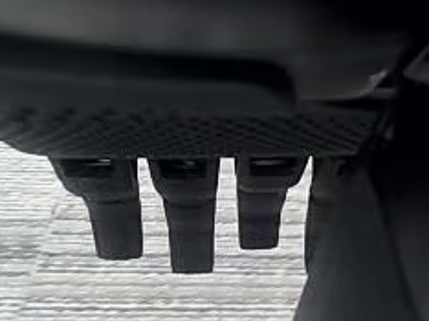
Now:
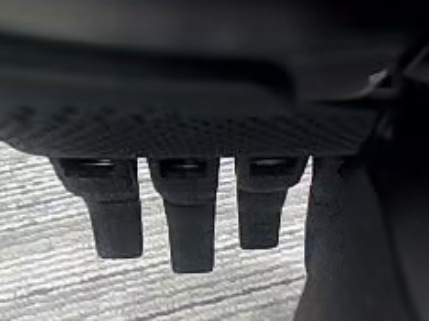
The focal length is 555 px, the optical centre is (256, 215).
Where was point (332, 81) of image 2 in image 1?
on the gripper
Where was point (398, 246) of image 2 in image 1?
on the gripper
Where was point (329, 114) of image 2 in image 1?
on the gripper
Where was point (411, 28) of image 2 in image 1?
on the gripper
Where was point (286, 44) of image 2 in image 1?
on the gripper
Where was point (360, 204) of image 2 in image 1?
on the gripper
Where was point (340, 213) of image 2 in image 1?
on the gripper
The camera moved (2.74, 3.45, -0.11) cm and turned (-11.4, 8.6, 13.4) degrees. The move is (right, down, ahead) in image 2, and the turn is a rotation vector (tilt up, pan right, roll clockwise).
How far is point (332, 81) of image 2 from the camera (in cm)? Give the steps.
Same point in image 1: it moves with the camera, so can't triangulate
Depth by eye ≈ 6.1 cm
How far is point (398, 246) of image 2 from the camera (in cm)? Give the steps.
Same point in image 1: it moves with the camera, so can't triangulate
Depth by eye ≈ 5.9 cm
